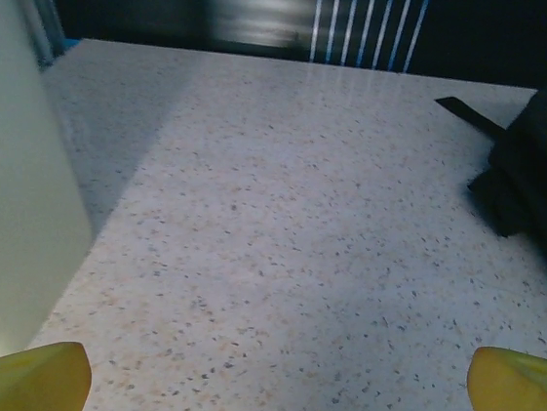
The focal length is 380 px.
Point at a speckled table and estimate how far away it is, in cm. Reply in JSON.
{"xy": [282, 219], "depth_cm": 25.5}
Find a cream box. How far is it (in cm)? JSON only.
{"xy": [9, 189], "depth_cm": 15.9}
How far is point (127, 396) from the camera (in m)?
0.172
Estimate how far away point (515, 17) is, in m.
0.393
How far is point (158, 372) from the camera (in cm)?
18.0
